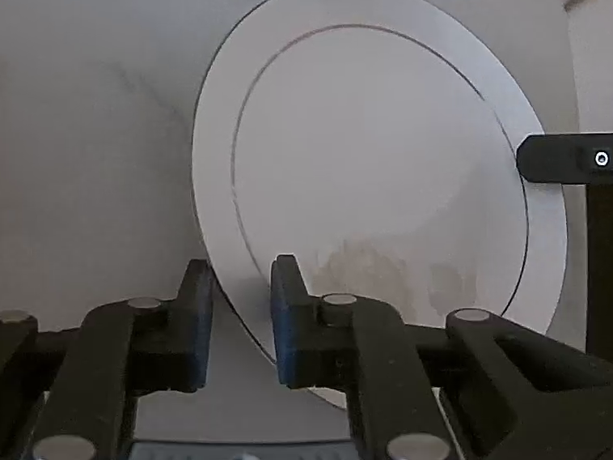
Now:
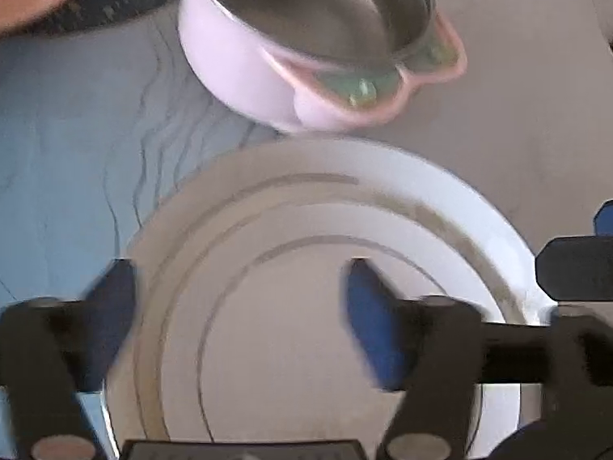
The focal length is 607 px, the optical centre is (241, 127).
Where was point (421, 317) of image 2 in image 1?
on the gripper
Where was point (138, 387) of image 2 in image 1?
out of view
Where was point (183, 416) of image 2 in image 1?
out of view
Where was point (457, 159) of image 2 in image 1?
out of view
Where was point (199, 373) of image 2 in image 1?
out of view
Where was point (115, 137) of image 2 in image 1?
out of view
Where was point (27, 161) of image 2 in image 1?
out of view
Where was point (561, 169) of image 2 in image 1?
out of view
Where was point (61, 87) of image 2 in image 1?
out of view
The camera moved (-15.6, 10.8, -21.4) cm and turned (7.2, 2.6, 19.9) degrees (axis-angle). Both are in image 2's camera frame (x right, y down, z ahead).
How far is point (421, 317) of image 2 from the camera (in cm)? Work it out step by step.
Match in image 1: it moves with the camera, so can't triangulate
Estimated depth ≈ 9.7 cm
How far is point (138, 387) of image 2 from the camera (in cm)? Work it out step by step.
Match in image 1: out of view, so can't triangulate
Estimated depth ≈ 20.1 cm
